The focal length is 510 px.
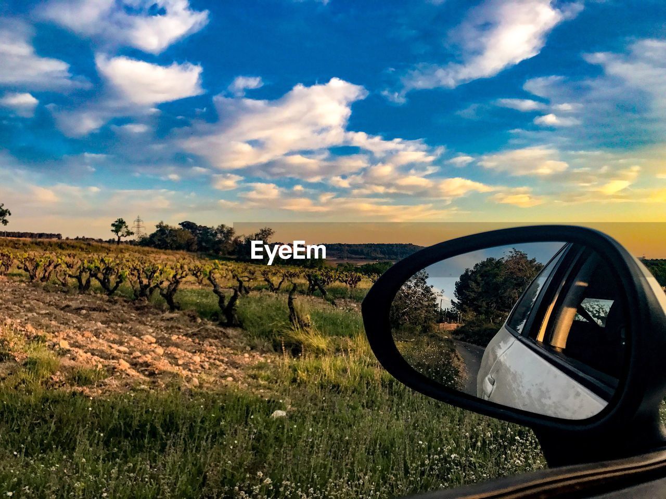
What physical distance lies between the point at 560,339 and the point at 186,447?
13.0ft

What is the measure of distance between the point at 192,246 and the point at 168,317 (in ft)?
157

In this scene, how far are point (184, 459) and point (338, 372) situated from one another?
152 inches

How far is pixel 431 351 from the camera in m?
2.08

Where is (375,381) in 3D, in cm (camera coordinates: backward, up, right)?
(-720, -188, 60)

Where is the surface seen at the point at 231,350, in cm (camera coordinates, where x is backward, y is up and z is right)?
(-1030, -204, -205)

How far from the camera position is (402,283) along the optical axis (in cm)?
201

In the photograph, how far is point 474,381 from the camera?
181cm

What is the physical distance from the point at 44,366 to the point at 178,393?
2.20 meters

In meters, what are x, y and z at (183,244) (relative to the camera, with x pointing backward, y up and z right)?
(-58.94, 0.57, -17.28)

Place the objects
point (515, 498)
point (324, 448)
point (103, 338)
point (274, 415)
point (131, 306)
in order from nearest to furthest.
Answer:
point (515, 498)
point (324, 448)
point (274, 415)
point (103, 338)
point (131, 306)

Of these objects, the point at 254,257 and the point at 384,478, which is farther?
the point at 254,257

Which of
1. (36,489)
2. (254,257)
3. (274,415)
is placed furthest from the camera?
(254,257)

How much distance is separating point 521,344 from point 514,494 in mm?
1079

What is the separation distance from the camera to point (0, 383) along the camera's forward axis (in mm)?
6254

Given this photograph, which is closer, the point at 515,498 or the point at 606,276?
the point at 515,498

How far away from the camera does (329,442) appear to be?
447 centimetres

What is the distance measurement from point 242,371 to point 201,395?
2011 millimetres

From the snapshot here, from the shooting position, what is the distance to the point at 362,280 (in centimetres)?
2702

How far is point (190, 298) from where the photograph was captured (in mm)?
16578

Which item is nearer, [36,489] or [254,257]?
[36,489]

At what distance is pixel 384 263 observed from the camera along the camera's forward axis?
35.8m

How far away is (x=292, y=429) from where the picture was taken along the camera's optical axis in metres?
5.05
